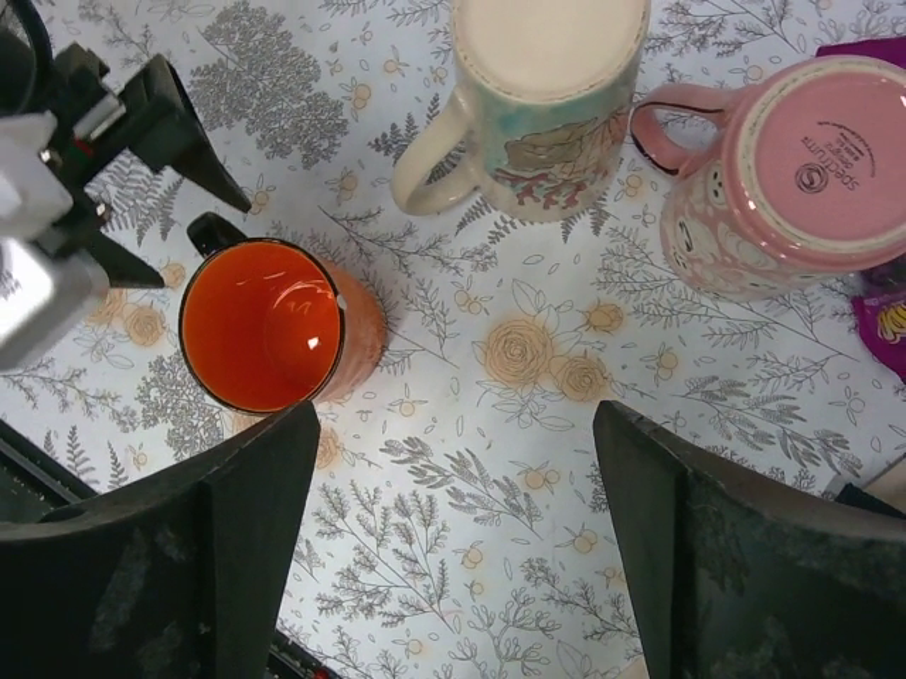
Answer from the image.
Q1. If you cut the photo in half but wanted to keep the orange mug, which half would you throw away, left or right?
A1. right

Q2. Going to the orange mug and then back again, does the gripper move rightward first, in the camera's view?
A2. no

